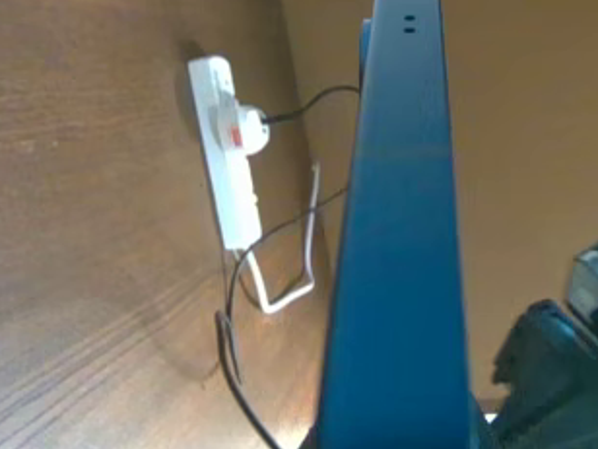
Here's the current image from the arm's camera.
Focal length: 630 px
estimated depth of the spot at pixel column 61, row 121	47.5 centimetres
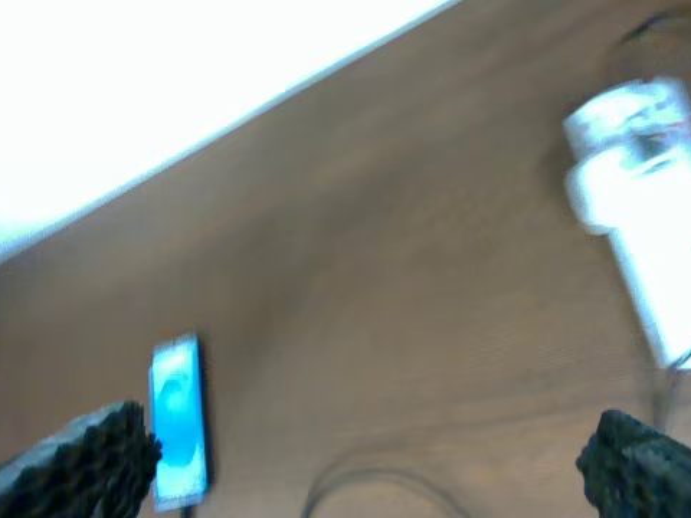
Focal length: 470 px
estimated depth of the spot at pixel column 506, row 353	36.4 centimetres
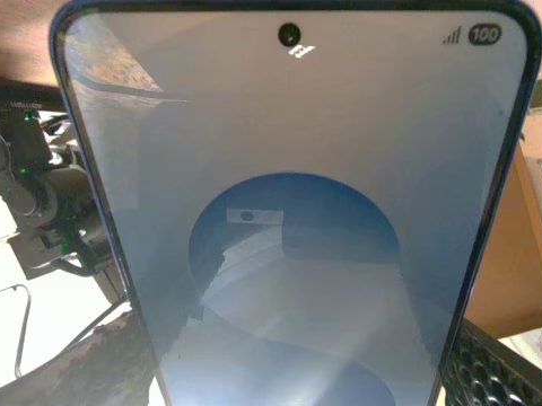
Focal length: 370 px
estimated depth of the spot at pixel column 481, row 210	6.2 centimetres
